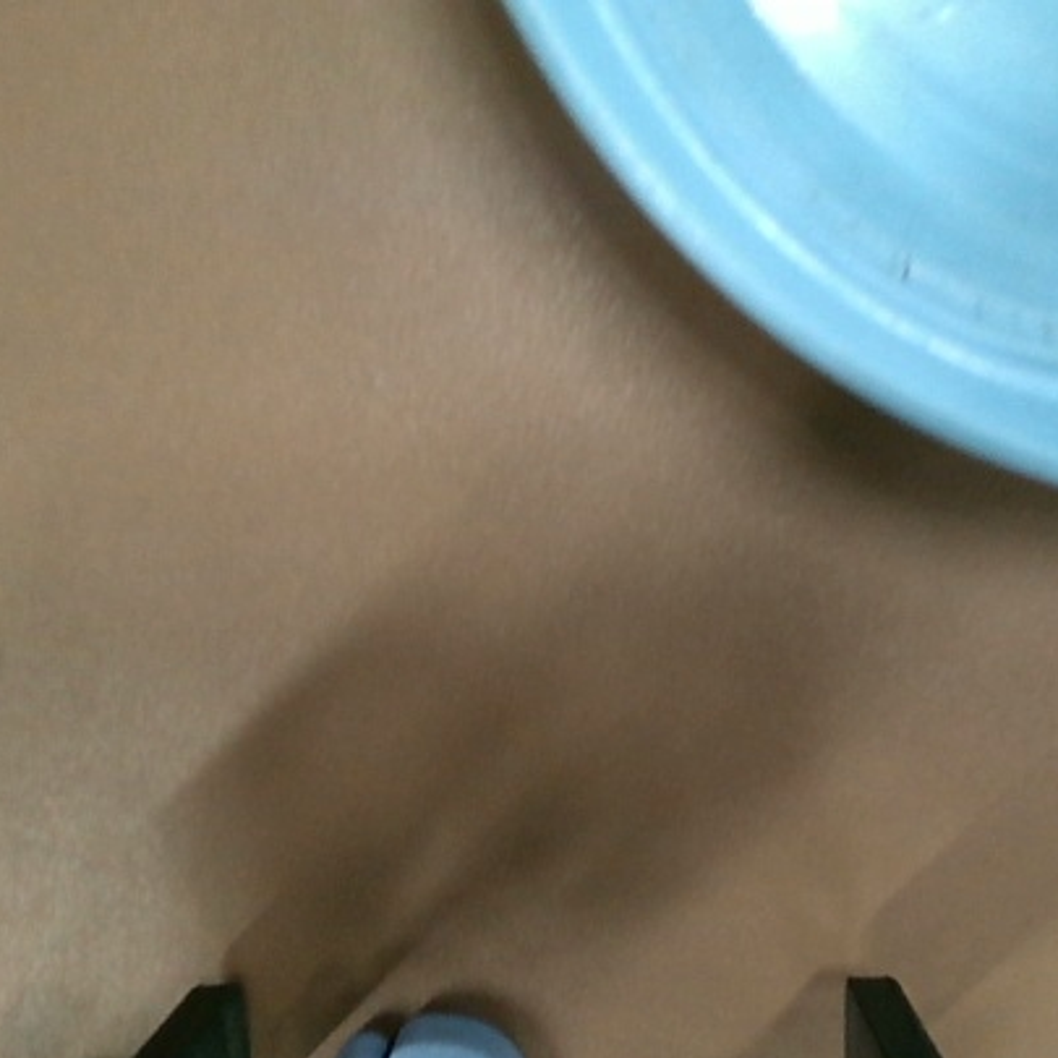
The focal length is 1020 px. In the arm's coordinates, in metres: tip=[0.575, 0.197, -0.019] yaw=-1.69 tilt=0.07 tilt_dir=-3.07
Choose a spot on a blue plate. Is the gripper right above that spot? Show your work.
Blue plate: pixel (949, 194)
Spot straight below the gripper: (548, 999)
Error right in the image: about 0.054 m
Error up in the image: about 0.118 m
Image right, in the arm's axes = (cos(yaw), sin(yaw)) = (cos(-1.69), sin(-1.69)) = (-0.119, -0.993)
Image up, in the arm's axes = (-sin(yaw), cos(yaw)) = (0.993, -0.119)
Move = error right * image right + error up * image up = 0.054 * (-0.119, -0.993) + 0.118 * (0.993, -0.119) = (0.111, -0.068) m
Goal = tip + move = (0.575, 0.197) + (0.111, -0.068) = (0.686, 0.129) m
Distance to move = sqrt(0.111^2 + (-0.068)^2) = 0.130 m
Lined up (within 0.02 m)? 0.130 >= 0.02, so no
